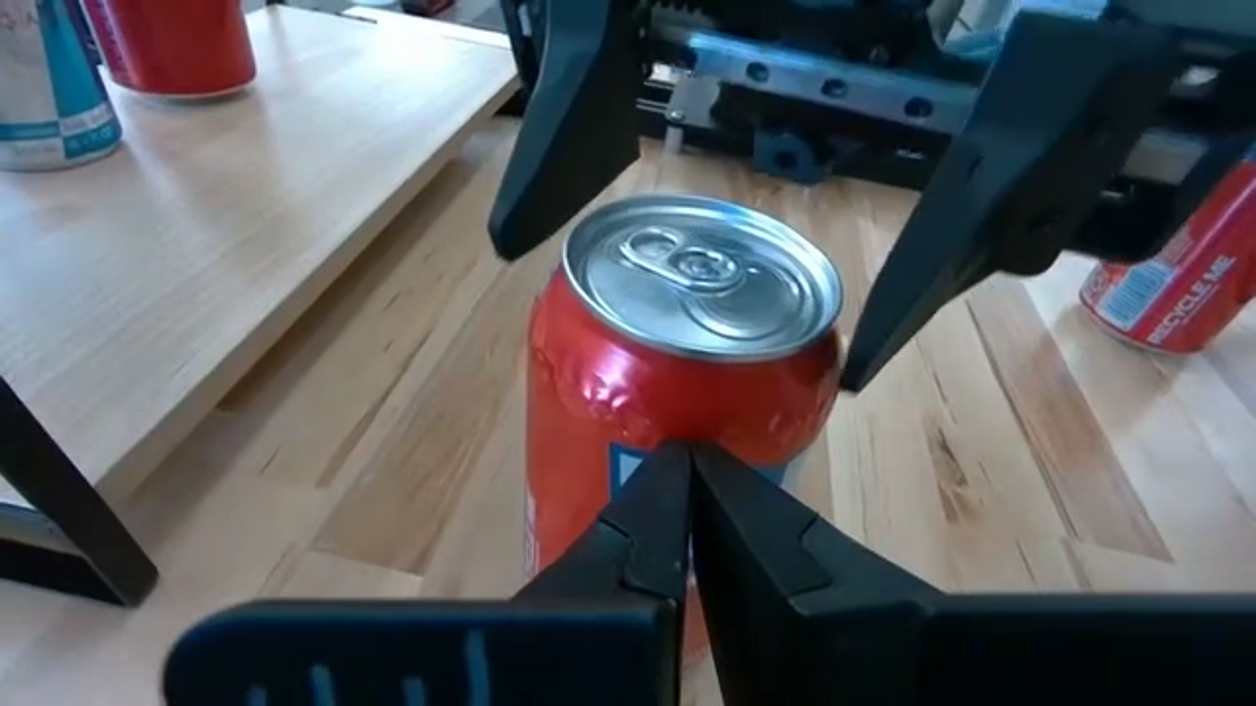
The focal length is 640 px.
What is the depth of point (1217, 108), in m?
0.125
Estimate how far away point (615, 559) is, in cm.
6.5
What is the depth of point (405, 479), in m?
0.220
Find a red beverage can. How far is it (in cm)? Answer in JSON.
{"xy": [687, 350], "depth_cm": 10.4}
